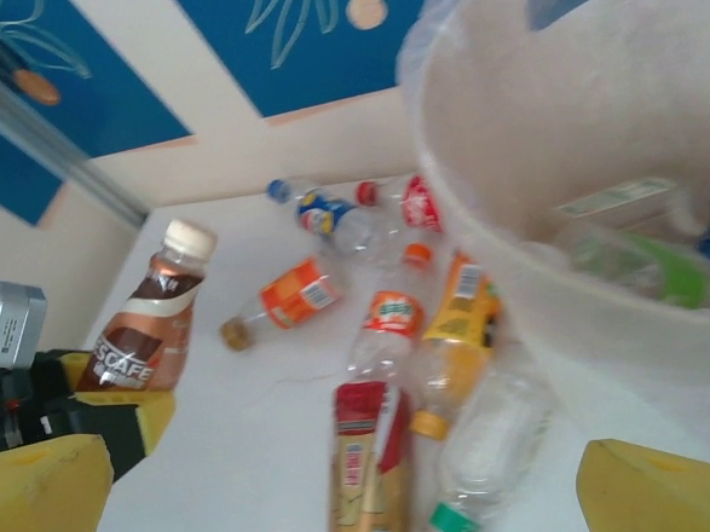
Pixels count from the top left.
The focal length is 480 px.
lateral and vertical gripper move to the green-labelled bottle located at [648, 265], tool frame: right: 6.1 inches, down: 0.9 inches
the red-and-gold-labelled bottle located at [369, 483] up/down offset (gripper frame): down: 9.3 inches
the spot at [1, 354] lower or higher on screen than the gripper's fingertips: higher
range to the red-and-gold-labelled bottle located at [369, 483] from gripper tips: 12.2 inches
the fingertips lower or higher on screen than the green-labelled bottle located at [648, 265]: lower
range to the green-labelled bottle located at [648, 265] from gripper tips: 8.6 inches
